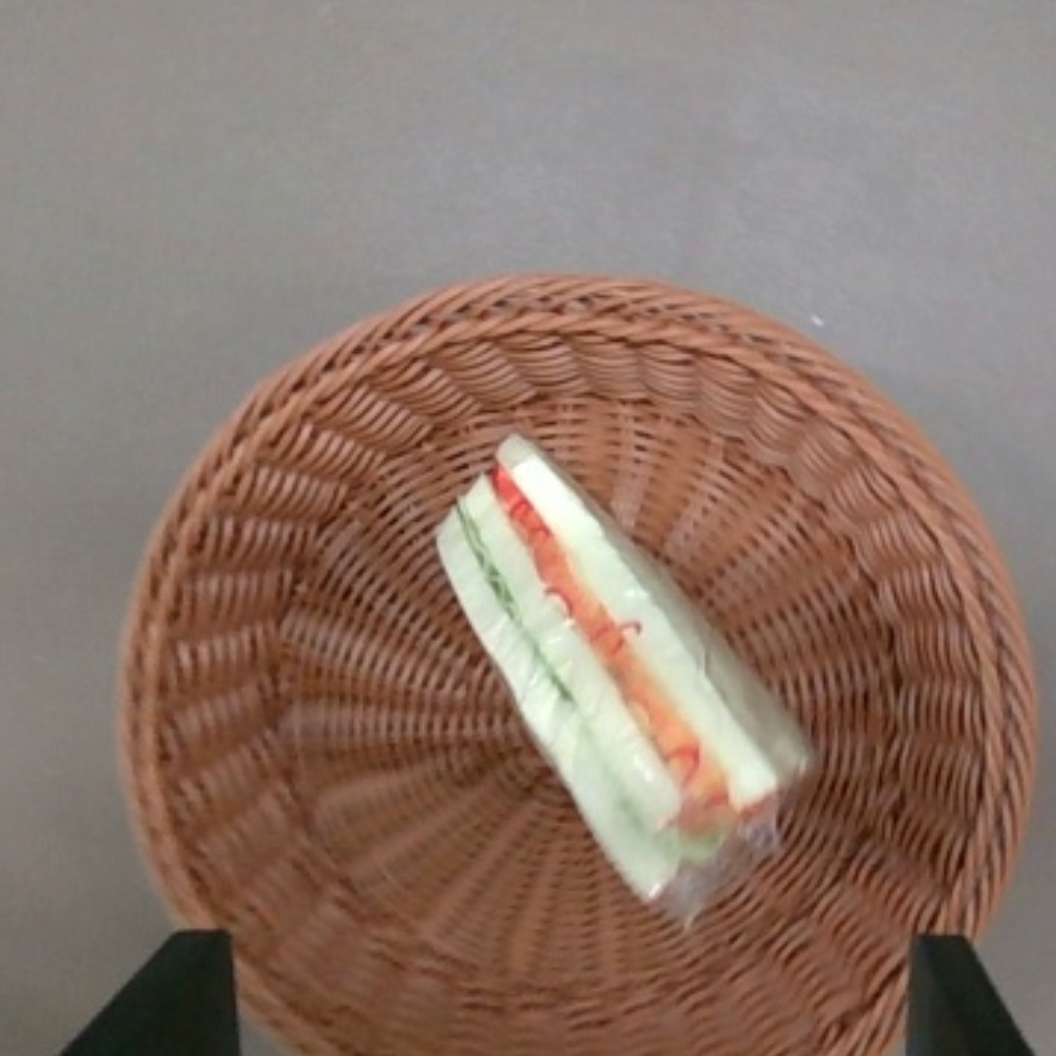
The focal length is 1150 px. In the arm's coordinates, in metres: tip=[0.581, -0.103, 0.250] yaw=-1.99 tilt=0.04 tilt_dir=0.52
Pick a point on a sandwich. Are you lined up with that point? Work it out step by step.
Sandwich: pixel (615, 674)
Where the gripper would land: (636, 705)
Error right in the image ≈ -0.006 m
Error up in the image ≈ 0.007 m
Image right, in the arm's axes = (cos(yaw), sin(yaw)) = (cos(-1.99), sin(-1.99)) = (-0.407, -0.913)
Image up, in the arm's axes = (-sin(yaw), cos(yaw)) = (0.913, -0.407)
Move = error right × image right + error up × image up = -0.006 × (-0.407, -0.913) + 0.007 × (0.913, -0.407) = (0.009, 0.003) m
New position = tip + move = (0.581, -0.103) + (0.009, 0.003) = (0.590, -0.100) m
Distance to move = √(0.009² + 0.003²) = 0.009 m
Lined up (within 0.02 m)? 0.009 < 0.02, so yes
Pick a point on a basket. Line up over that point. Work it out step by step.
Basket: pixel (305, 747)
Where the gripper would land: (636, 705)
Error right in the image ≈ -0.126 m
Error up in the image ≈ -0.040 m
Image right, in the arm's axes = (cos(yaw), sin(yaw)) = (cos(-1.99), sin(-1.99)) = (-0.407, -0.913)
Image up, in the arm's axes = (-sin(yaw), cos(yaw)) = (0.913, -0.407)
Move = error right × image right + error up × image up = -0.126 × (-0.407, -0.913) + (-0.040) × (0.913, -0.407) = (0.015, 0.131) m
New position = tip + move = (0.581, -0.103) + (0.015, 0.131) = (0.596, 0.028) m
Distance to move = √(0.015² + 0.131²) = 0.132 m
Lined up before the move (within 0.02 m)? 0.132 ≥ 0.02, so no
